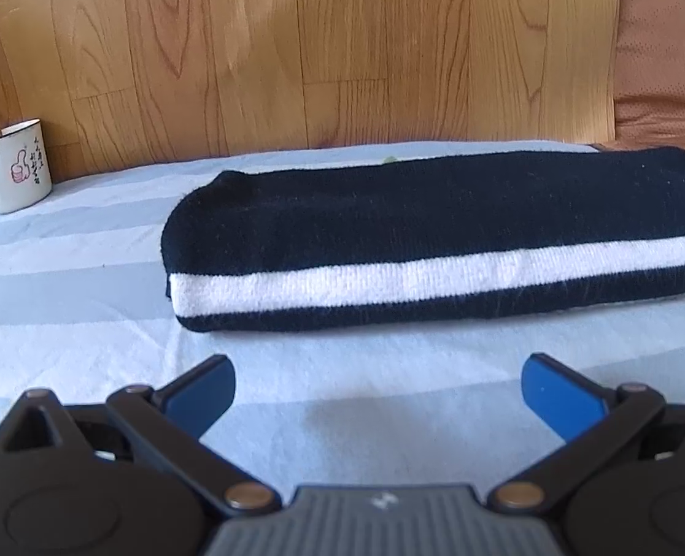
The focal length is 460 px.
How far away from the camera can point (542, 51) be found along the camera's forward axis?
420 mm

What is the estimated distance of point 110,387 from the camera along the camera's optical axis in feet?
0.618

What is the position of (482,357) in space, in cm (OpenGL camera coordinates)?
(6.0, -3.5, -19.0)

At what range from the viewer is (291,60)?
0.424 meters

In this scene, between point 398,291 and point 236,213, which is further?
point 236,213

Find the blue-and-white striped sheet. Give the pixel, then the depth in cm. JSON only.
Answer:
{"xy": [67, 298], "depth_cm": 25.3}

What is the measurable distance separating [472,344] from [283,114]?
0.348m

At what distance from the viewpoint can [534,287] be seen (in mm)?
186

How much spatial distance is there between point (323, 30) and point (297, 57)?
3.8cm

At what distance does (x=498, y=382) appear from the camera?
0.177 metres

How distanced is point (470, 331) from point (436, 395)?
4.2cm

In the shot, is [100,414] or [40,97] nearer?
[100,414]

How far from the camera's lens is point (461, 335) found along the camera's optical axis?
203 mm

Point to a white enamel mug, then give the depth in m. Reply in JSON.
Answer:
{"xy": [11, 166], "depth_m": 0.384}

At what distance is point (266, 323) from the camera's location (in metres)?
0.198

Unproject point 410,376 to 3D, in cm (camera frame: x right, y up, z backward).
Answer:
(2.8, -4.1, -18.6)

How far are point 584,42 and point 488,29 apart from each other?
11.7 centimetres

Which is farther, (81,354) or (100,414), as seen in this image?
(81,354)

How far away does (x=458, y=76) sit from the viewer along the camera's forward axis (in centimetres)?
44.0
